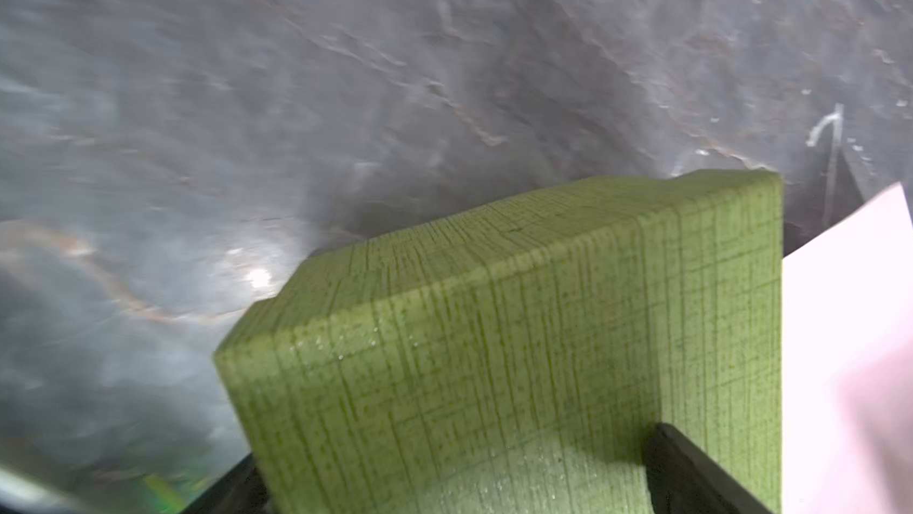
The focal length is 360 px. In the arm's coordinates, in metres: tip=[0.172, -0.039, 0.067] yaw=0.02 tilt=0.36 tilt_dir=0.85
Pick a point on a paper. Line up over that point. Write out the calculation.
Paper: at (888, 480)
Going straight down, the gripper lands at: (471, 453)
Gap right in the image ≈ 0.324 m
Gap up in the image ≈ -0.139 m
Image right, in the arm's axes = (cos(yaw), sin(yaw)) = (cos(0.02), sin(0.02)) = (1.000, 0.020)
Image up, in the arm's axes = (-sin(yaw), cos(yaw)) = (-0.020, 1.000)
Move = gap right · image right + gap up · image up = 0.324 · (1.000, 0.020) + (-0.139) · (-0.020, 1.000) = (0.327, -0.133) m
New position = tip + move = (0.172, -0.039) + (0.327, -0.133) = (0.499, -0.172) m
Length of the move = √(0.327² + (-0.133)²) = 0.353 m
Lined up before the move (within 0.02 m)? 0.353 ≥ 0.02, so no
